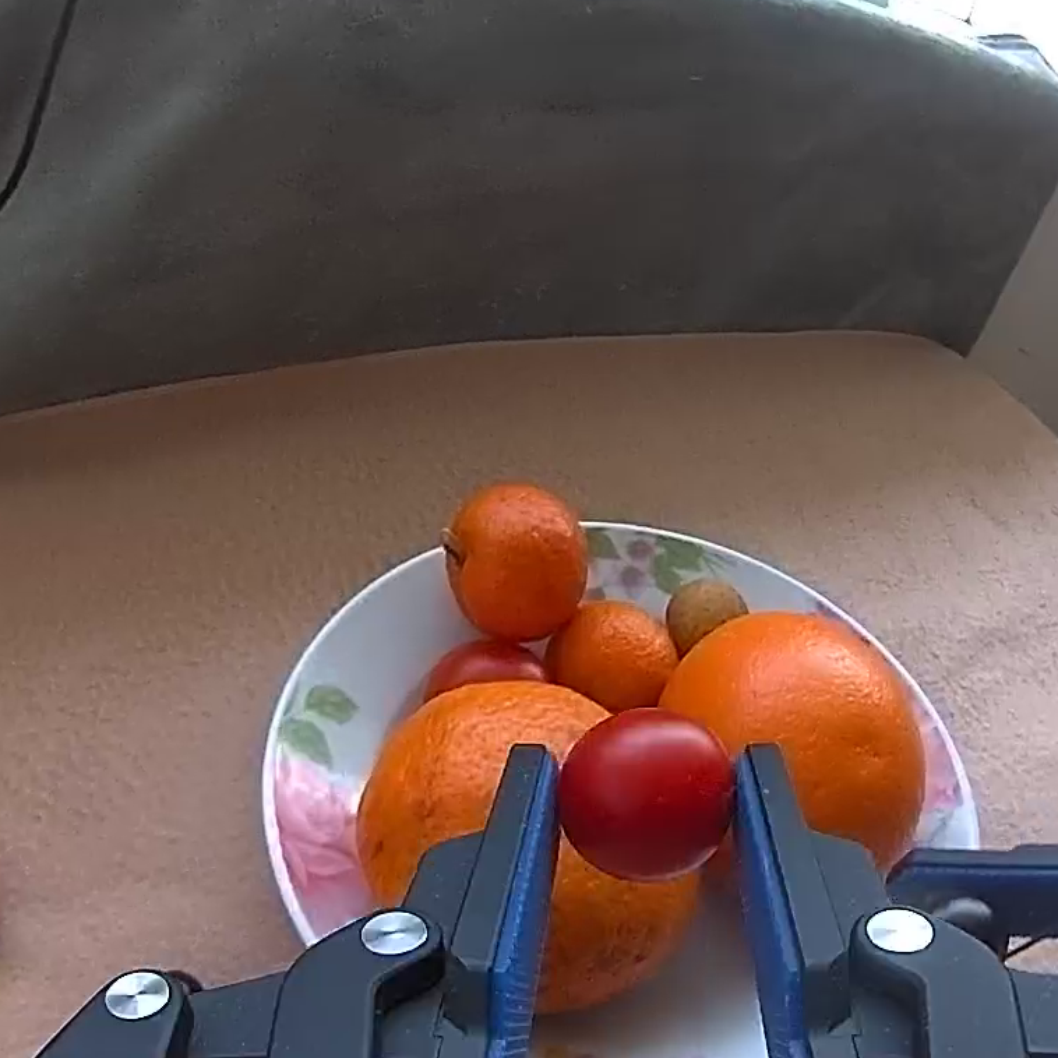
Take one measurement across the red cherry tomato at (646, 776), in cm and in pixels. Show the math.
Physical size: about 2.4 cm
Edge pixels: (639, 881), (651, 710)
Apparent size = sqrt((651 - 639)^2 + (881 - 710)^2) = 171 px
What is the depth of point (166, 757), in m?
0.20
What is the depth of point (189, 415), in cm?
28.6
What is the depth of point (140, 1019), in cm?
6.0
